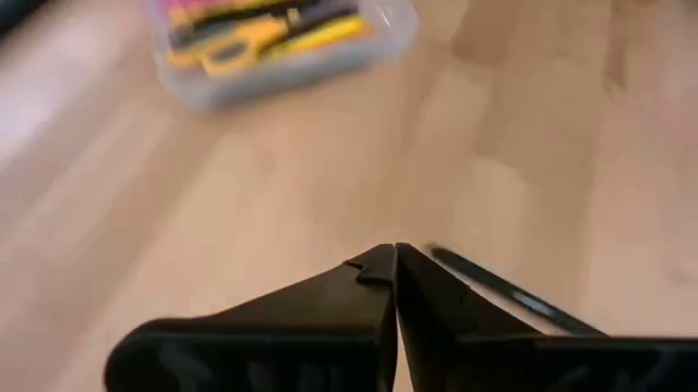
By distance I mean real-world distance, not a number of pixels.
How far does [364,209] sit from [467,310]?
19.8 centimetres

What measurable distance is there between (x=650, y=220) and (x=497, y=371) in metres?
0.301

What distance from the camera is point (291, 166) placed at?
276 millimetres

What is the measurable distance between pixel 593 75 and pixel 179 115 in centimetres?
37.8

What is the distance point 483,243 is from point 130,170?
27.0 centimetres

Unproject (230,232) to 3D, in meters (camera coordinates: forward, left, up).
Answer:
(0.250, 0.086, -0.023)

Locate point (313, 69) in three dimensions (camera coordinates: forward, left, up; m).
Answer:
(0.293, 0.032, 0.108)

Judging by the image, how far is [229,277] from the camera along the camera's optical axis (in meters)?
0.235

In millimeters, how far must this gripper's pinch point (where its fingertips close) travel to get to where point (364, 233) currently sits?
143

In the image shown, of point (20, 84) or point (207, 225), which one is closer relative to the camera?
point (207, 225)

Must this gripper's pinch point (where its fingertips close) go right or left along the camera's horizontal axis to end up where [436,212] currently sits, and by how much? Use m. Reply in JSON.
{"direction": "right", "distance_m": 0.052}

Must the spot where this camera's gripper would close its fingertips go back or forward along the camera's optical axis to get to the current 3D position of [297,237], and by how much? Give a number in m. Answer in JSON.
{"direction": "forward", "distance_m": 0.140}

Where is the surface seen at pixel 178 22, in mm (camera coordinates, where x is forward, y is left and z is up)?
(328, 163, 166)

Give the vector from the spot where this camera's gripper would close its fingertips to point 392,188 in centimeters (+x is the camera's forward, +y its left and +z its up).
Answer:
(16.0, -2.0, 2.7)

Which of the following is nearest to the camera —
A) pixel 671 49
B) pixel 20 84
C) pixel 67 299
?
pixel 67 299

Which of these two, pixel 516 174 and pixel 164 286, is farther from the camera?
pixel 516 174

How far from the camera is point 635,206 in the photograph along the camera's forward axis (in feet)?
0.881

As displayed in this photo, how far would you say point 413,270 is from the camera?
0.083 meters

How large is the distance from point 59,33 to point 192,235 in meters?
0.265

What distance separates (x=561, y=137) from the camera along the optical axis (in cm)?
29.7

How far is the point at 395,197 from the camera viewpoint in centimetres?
26.6

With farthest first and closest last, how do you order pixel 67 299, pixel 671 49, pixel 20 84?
1. pixel 671 49
2. pixel 20 84
3. pixel 67 299

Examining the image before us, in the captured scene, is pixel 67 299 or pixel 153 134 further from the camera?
pixel 153 134

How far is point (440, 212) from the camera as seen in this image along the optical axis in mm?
261

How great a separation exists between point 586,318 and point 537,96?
7.61 inches

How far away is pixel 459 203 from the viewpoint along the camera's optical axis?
0.266 meters

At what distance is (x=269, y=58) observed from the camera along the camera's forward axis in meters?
0.312
